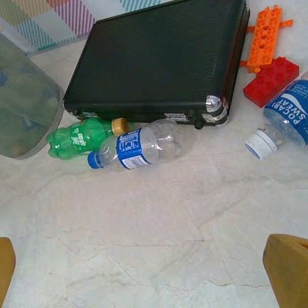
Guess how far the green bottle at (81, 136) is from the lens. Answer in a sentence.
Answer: In this image, the depth of the green bottle at (81, 136) is roughly 41.2 centimetres.
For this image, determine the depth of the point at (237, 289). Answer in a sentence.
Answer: Measured from the camera, the point at (237, 289) is 28.9 centimetres away.
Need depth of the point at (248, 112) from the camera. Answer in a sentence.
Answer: The distance from the camera to the point at (248, 112) is 36.1 centimetres.
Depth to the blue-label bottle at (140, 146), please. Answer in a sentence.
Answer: The blue-label bottle at (140, 146) lies at roughly 35.3 centimetres from the camera.
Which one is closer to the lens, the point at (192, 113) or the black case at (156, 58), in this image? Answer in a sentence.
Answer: Comparing the point at (192, 113) with the black case at (156, 58), the nearer to the camera is the point at (192, 113).
